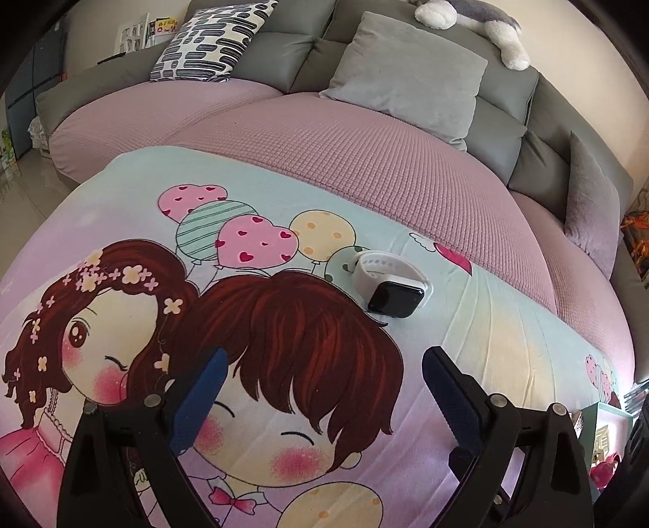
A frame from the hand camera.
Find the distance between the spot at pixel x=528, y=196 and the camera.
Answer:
around 60.2cm
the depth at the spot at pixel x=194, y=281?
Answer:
around 15.1cm
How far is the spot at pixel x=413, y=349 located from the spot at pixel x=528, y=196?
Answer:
around 84.1cm
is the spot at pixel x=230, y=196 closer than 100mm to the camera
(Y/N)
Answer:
N
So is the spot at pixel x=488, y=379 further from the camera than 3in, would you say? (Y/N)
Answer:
Y
